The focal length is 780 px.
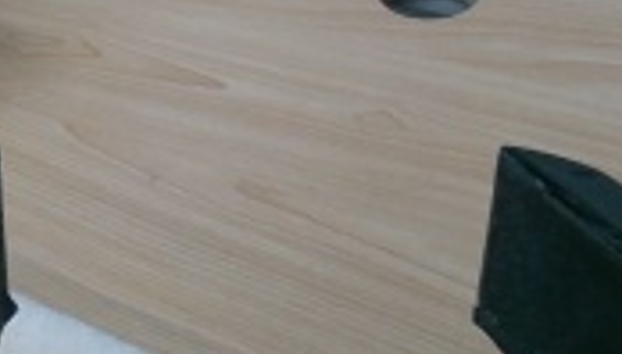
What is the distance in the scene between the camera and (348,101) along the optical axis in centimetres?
34.8

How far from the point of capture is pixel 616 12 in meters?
0.383

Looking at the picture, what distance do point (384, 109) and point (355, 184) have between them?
46 millimetres

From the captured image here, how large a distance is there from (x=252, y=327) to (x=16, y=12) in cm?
24.6

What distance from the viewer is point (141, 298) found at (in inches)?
10.90

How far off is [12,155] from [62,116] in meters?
0.031

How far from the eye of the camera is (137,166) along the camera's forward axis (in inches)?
12.74

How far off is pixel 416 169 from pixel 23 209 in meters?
0.160

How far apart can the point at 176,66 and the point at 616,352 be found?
31.3 centimetres

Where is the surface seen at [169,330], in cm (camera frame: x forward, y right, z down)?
(26.7, -5.0, 5.3)

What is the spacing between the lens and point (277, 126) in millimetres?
337

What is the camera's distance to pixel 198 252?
291 millimetres

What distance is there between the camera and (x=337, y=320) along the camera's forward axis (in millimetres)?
270

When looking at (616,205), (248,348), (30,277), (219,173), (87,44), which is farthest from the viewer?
(87,44)

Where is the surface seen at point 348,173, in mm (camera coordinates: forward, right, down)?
(317, 13, -2)

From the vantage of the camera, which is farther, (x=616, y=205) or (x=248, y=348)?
(x=248, y=348)

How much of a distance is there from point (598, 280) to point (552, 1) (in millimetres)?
335

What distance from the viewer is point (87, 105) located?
0.352m

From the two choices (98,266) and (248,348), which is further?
(98,266)

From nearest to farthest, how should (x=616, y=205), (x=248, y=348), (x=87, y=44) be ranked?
(x=616, y=205) → (x=248, y=348) → (x=87, y=44)

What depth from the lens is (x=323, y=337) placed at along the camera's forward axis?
266 mm

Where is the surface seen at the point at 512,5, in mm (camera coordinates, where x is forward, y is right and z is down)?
(390, 94, -83)

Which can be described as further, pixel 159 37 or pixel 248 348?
pixel 159 37
